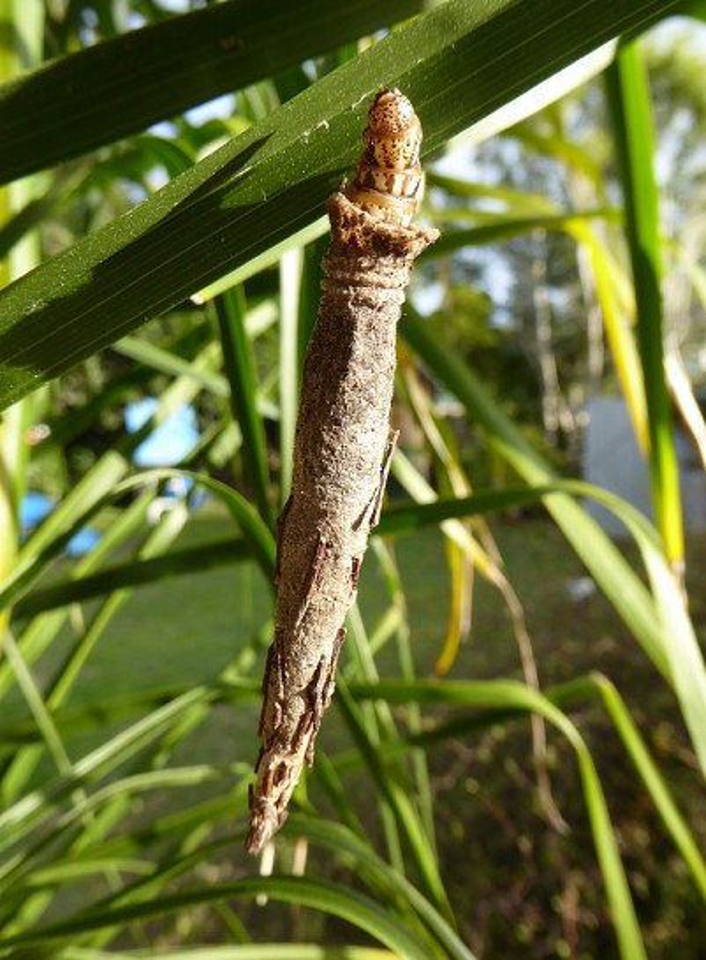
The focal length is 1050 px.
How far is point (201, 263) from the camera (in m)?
0.09
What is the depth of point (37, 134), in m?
0.10
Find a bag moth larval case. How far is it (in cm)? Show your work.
Location: (340, 450)
Edge pixels: (256, 851), (398, 96)
Size in pixels = √((398 − 256)² + (851 − 96)²) = 768 px
Real size ≈ 6.5 cm
Distance from the camera = focal length × real size / size in pixels = 1050 × 6.5 / 768 = 8.9 cm
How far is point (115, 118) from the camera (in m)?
0.10
